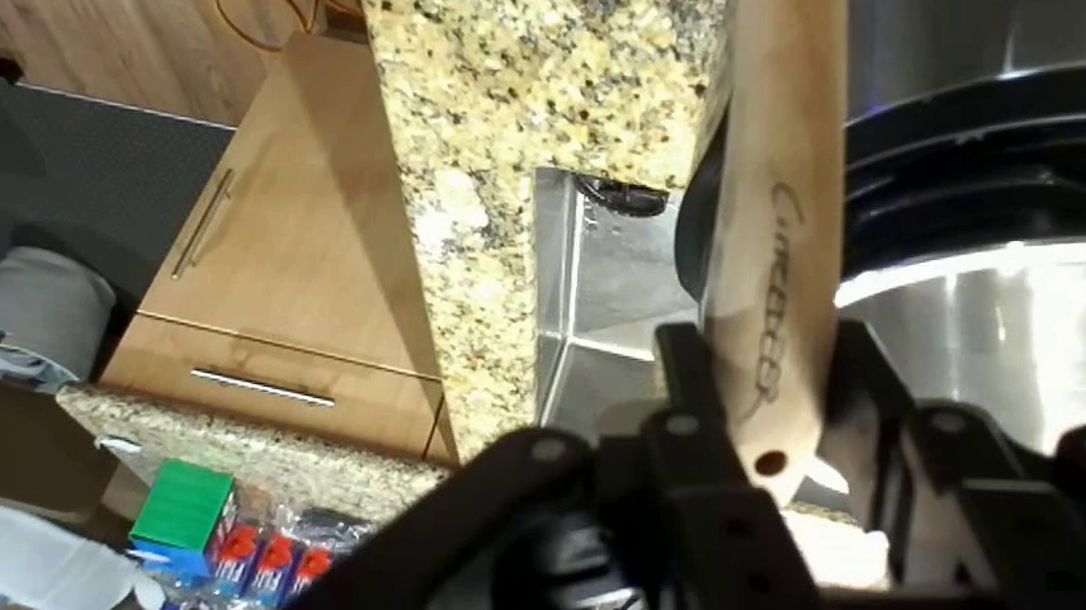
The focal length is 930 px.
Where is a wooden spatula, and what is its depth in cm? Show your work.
Position in the image: (774, 254)
Edge pixels: (725, 165), (841, 174)
Size in pixels = sqrt((841 - 725)^2 + (174 - 165)^2) = 116 px
Actual size: about 2.0 cm
Distance from the camera = focal length * actual size / size in pixels = 930 * 2.0 / 116 = 16.0 cm
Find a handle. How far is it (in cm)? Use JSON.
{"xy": [204, 374], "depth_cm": 128.1}
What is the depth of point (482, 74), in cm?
52.2
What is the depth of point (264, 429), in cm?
125.0
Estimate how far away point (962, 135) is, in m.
0.223
